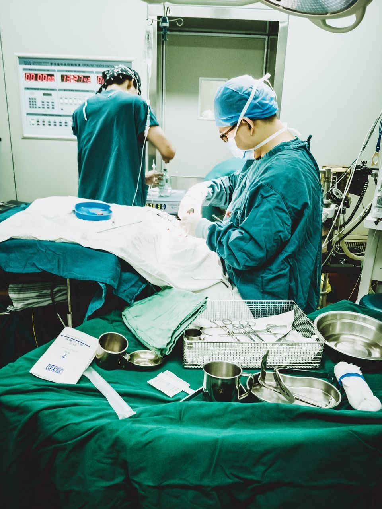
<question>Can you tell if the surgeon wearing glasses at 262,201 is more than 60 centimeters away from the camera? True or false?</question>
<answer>true</answer>
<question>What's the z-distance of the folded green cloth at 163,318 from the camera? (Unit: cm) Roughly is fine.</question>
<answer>about 138 centimeters</answer>
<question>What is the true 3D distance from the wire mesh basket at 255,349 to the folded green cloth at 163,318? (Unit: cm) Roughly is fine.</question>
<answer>about 29 centimeters</answer>
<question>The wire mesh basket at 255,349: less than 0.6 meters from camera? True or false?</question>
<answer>false</answer>
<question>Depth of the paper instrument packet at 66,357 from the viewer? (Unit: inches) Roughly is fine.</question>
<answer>about 48 inches</answer>
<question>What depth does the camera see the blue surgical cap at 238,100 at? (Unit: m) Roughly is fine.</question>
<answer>about 1.64 meters</answer>
